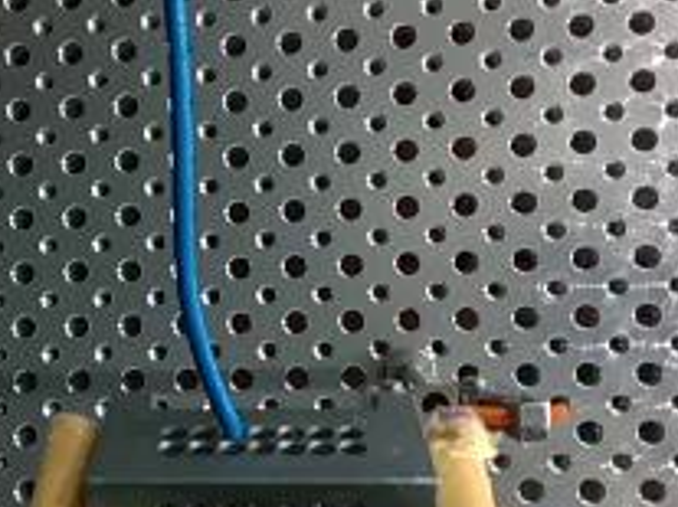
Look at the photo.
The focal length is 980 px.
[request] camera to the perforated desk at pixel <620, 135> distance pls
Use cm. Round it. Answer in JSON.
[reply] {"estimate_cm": 34}
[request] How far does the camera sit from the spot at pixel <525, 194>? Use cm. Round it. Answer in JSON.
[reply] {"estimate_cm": 35}
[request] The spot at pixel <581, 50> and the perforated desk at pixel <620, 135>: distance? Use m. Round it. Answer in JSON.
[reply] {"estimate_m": 0.03}
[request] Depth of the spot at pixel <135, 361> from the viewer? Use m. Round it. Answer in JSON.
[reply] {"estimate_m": 0.34}
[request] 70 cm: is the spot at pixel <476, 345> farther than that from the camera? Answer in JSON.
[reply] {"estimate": false}
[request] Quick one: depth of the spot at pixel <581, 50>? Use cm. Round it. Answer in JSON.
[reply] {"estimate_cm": 35}
